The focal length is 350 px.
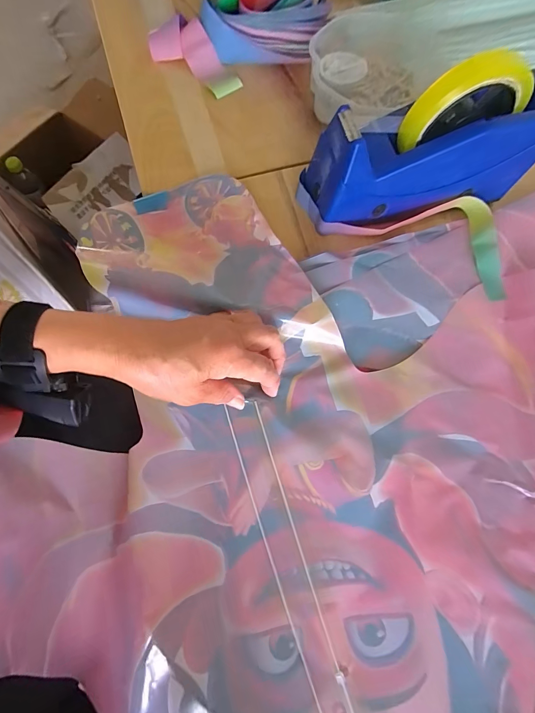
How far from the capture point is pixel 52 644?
26.7cm

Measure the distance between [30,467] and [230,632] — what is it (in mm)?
199

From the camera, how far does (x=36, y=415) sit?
0.268m

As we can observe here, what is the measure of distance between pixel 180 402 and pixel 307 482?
0.128 m

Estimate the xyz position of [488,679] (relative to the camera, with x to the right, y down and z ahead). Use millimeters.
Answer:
(151, 227, 272)

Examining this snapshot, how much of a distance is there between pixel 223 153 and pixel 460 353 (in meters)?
0.331

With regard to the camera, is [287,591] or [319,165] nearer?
[287,591]

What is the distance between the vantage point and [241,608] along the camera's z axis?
270mm

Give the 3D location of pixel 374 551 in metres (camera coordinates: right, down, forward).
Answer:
(0.080, 0.154, 0.292)

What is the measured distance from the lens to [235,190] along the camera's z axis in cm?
38.1

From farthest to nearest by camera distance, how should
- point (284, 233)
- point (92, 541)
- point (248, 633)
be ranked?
point (284, 233)
point (92, 541)
point (248, 633)

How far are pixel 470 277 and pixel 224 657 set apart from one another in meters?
0.392

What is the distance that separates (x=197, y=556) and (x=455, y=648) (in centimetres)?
19.6

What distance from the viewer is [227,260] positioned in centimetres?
35.1

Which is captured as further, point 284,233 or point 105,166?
point 105,166

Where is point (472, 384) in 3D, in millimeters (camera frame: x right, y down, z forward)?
(176, 25, 341)

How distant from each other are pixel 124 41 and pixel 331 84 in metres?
0.279

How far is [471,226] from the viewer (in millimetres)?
389

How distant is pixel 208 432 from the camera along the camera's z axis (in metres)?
0.306

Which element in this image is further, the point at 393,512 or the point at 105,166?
the point at 105,166

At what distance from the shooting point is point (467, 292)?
0.369 metres

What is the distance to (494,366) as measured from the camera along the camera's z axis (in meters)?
0.348

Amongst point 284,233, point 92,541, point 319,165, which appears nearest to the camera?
point 92,541
